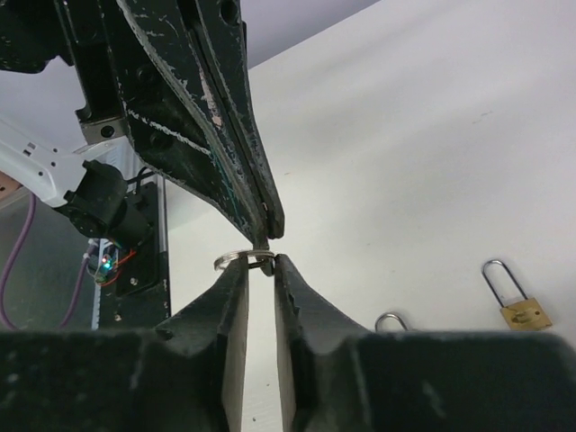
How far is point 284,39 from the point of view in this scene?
71.9 centimetres

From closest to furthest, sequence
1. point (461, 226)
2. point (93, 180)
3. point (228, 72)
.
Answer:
point (228, 72)
point (461, 226)
point (93, 180)

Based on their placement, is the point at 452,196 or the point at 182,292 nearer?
the point at 452,196

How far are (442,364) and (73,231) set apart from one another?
2.454ft

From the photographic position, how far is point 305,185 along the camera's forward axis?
0.53 meters

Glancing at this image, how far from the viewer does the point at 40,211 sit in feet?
2.44

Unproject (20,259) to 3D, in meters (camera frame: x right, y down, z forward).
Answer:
(-0.497, 0.081, 0.687)

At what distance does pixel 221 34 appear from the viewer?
137 mm

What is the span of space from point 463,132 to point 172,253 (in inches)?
16.46

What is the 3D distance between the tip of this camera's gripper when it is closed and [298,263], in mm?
327

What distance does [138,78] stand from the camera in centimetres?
15.1

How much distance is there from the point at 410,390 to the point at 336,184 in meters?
0.49

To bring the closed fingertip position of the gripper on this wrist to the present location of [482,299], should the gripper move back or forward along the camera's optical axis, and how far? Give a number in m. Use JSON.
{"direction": "forward", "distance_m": 0.231}

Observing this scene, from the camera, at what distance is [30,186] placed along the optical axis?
1.443ft

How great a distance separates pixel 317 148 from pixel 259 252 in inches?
17.19

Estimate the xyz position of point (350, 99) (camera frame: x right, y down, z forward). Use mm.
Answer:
(92, -173, 584)

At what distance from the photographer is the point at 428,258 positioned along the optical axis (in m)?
0.42

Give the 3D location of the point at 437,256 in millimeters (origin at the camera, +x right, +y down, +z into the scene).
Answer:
(156, 42, 416)

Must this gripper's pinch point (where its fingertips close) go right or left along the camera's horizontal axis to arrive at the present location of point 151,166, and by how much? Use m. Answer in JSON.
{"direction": "left", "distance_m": 0.050}

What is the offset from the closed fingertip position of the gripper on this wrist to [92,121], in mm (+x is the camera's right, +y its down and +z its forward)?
(-77, -60, 20)

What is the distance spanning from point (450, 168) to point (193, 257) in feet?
1.14

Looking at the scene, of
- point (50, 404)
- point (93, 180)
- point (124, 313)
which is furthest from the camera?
point (124, 313)

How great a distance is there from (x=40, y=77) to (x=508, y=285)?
78.6cm

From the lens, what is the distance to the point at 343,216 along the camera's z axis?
48.3cm

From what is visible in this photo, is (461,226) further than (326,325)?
Yes

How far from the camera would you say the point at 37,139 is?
17.25 inches

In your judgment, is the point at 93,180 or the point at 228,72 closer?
the point at 228,72
